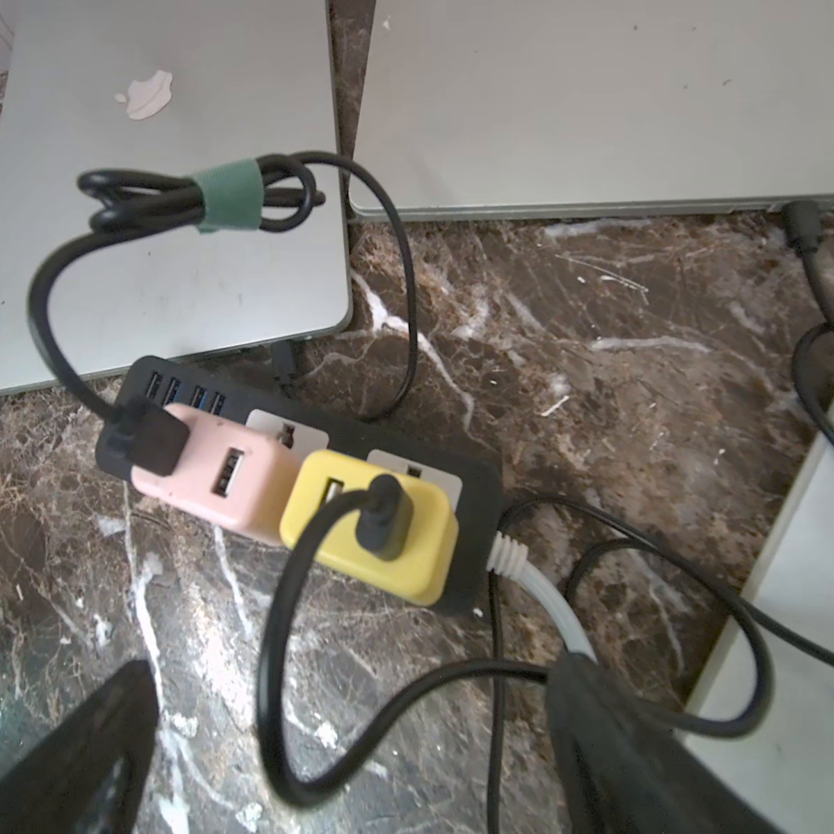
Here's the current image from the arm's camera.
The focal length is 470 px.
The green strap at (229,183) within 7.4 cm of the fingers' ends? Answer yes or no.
No
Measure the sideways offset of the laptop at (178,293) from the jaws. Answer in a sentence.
Measured sideways from the fingers, the position of the laptop at (178,293) is 8.5 cm left.
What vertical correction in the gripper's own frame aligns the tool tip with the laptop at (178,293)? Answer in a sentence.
The up/down offset of the laptop at (178,293) from the tool axis, in the gripper frame, is 3.7 cm up.
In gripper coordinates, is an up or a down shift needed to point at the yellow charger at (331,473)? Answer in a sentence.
In the end effector's frame, pointing straight at the yellow charger at (331,473) requires the gripper to move up.
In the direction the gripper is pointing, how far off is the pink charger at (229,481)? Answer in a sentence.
Depth-wise, along the approach, the pink charger at (229,481) lies in front of the fingers by 4.3 cm.
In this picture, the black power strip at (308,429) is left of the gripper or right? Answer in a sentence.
In this image, the black power strip at (308,429) sits on the gripper's left.
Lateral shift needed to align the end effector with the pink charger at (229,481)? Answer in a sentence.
The arm's lateral step to align the jaws with the pink charger at (229,481) is 3.5 cm left.
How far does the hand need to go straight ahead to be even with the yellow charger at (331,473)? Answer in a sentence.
For the fingertips to be even with the yellow charger at (331,473), the arm must advance 3.7 cm.
